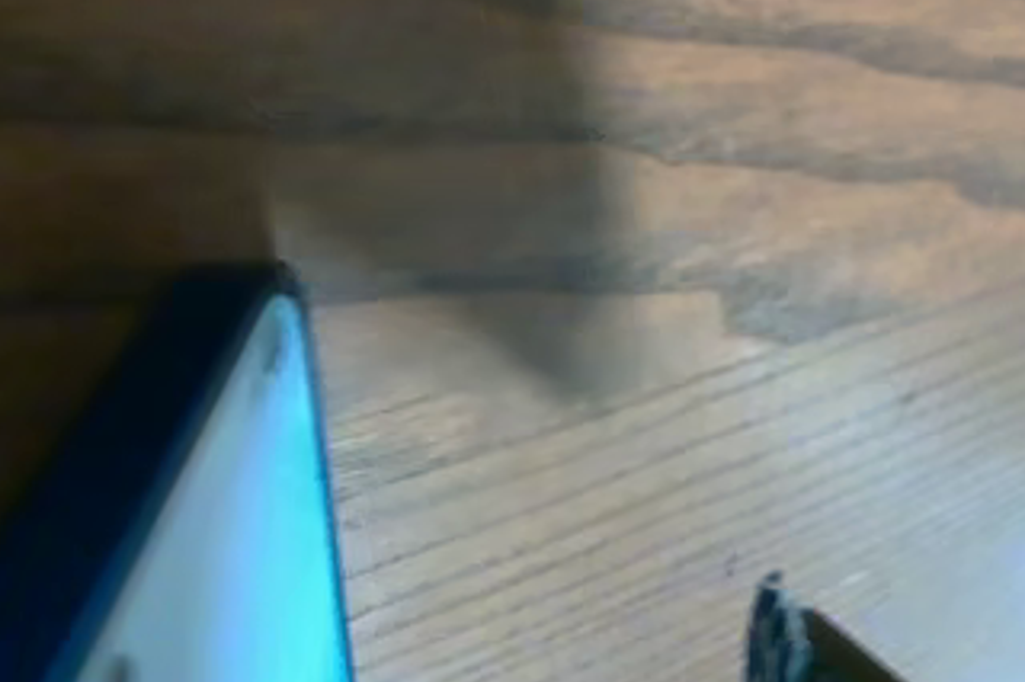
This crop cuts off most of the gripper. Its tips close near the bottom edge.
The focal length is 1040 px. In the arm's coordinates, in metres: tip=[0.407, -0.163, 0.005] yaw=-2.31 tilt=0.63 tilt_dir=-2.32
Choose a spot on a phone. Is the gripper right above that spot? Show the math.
Phone: at (171, 584)
Spot straight below the gripper: (388, 565)
Gap right in the image ≈ -0.027 m
Gap up in the image ≈ 0.028 m
Image right, in the arm's axes = (cos(yaw), sin(yaw)) = (cos(-2.31), sin(-2.31)) = (-0.674, -0.739)
Image up, in the arm's axes = (-sin(yaw), cos(yaw)) = (0.739, -0.674)
Move = gap right · image right + gap up · image up = -0.027 · (-0.674, -0.739) + 0.028 · (0.739, -0.674) = (0.039, 0.001) m
New position = tip + move = (0.407, -0.163) + (0.039, 0.001) = (0.446, -0.162) m
Distance to move = √(0.039² + 0.001²) = 0.039 m
Lined up (within 0.02 m)? 0.039 ≥ 0.02, so no
